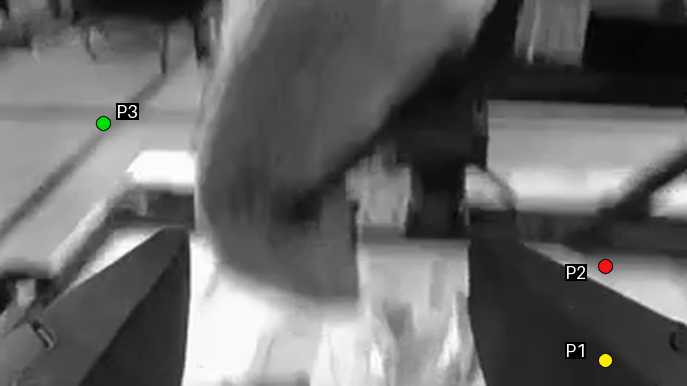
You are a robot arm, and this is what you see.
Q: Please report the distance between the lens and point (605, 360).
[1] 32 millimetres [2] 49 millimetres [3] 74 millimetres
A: 3
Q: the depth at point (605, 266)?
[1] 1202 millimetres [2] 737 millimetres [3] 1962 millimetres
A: 2
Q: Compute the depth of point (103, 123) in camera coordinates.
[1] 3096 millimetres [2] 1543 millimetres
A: 1
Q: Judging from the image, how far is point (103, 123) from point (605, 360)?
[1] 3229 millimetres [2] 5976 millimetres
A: 1
